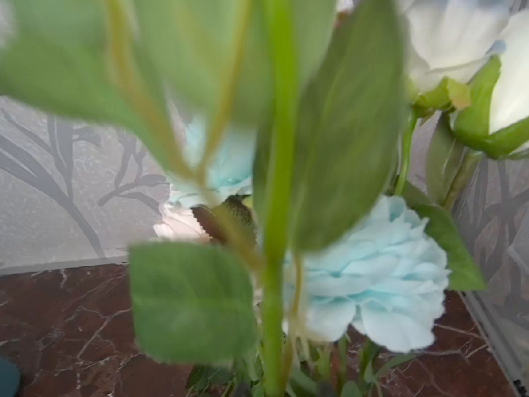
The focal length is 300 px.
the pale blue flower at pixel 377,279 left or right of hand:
Right
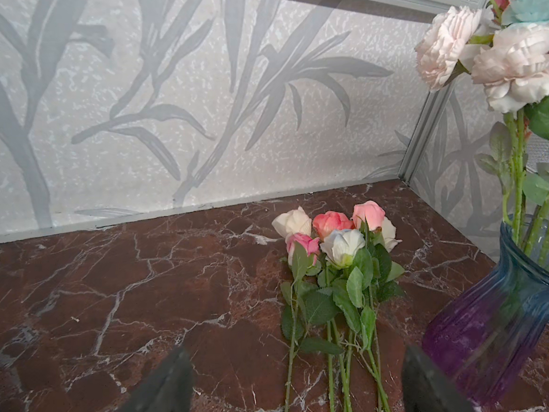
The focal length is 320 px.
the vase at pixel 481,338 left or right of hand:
Right
